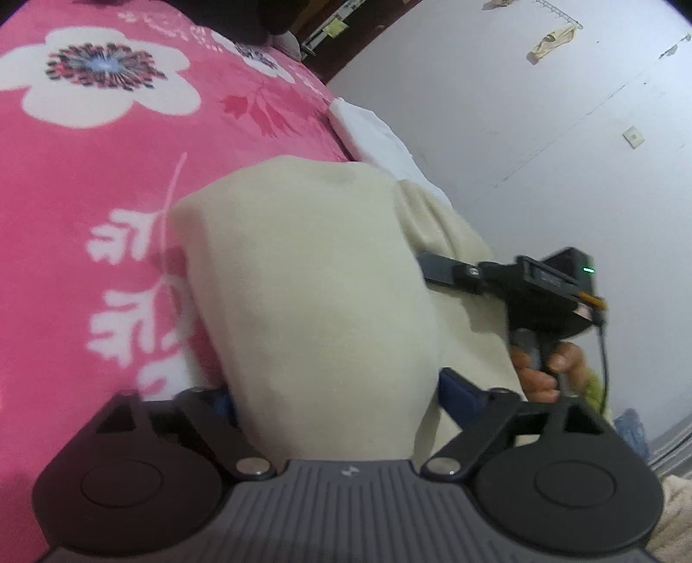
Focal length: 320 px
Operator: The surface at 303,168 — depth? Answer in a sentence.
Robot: Relative to the camera, the surface at 303,168 sits at a depth of 16.3 cm.
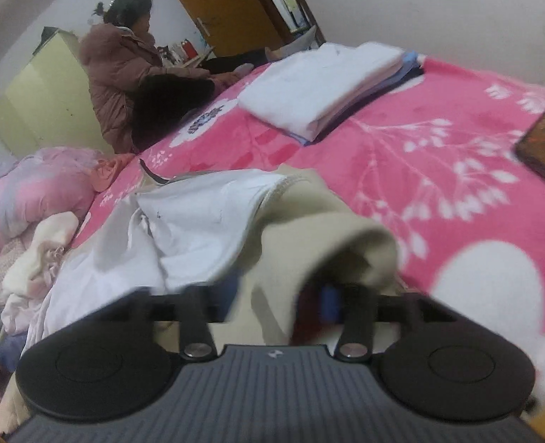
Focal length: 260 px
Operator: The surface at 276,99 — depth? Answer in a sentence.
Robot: Relative to the camera, the surface at 276,99 sits at a depth of 40.0 cm.
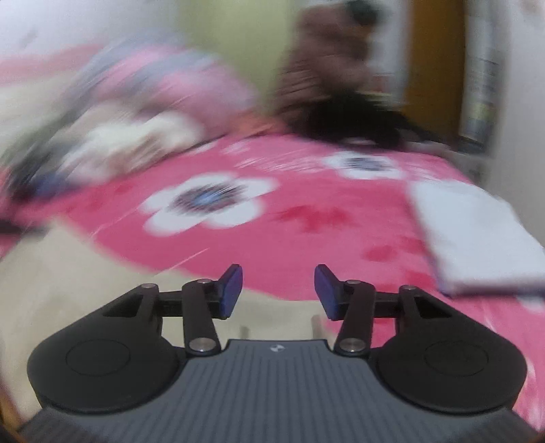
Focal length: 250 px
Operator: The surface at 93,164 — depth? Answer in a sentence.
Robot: Relative to the camera, the surface at 93,164 sits at a depth of 54.3 cm.
